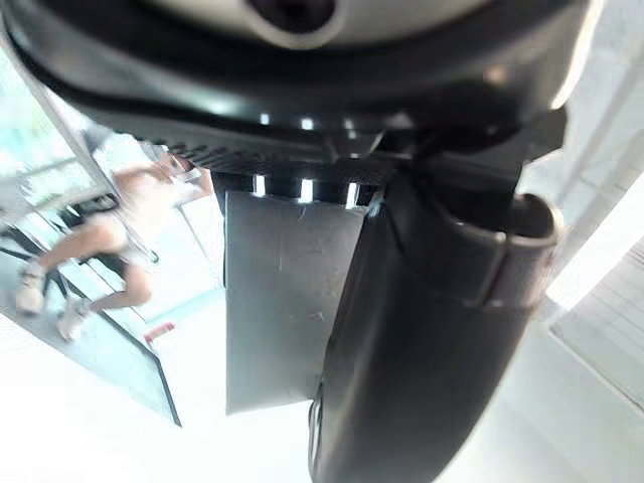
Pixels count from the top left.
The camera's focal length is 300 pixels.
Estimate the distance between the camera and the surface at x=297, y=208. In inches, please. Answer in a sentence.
Measured from the camera, the surface at x=297, y=208 is 3.9in away.
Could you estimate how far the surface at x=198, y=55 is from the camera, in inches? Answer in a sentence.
From the lens, the surface at x=198, y=55 is about 1.8in away.
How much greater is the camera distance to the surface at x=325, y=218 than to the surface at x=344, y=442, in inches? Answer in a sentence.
The depth of the surface at x=325, y=218 exceeds that of the surface at x=344, y=442 by 1.3in.
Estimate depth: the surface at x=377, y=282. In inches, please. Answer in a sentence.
Seen from the camera, the surface at x=377, y=282 lies at a depth of 2.3in.
